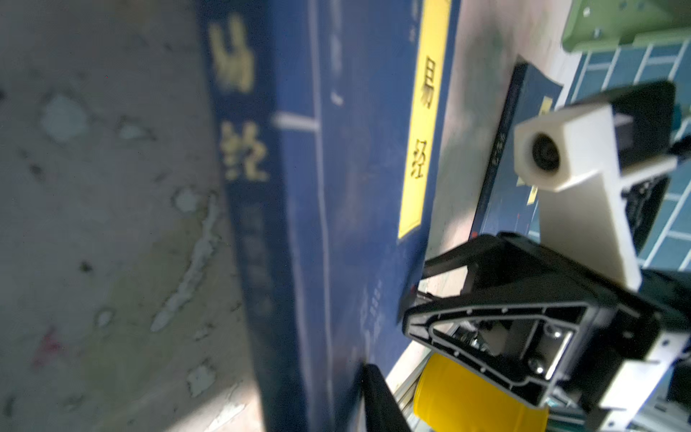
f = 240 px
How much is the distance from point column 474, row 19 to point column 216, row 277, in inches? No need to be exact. Roughly 7 inches.
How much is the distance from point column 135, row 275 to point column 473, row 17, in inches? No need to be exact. Roughly 8 inches.
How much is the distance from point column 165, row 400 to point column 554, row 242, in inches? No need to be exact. Roughly 8 inches.
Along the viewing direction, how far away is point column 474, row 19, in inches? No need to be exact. Roughly 6 inches.
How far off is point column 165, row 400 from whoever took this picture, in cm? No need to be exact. Roughly 8 centimeters.
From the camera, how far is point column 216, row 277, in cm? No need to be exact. Roughly 8 centimeters.
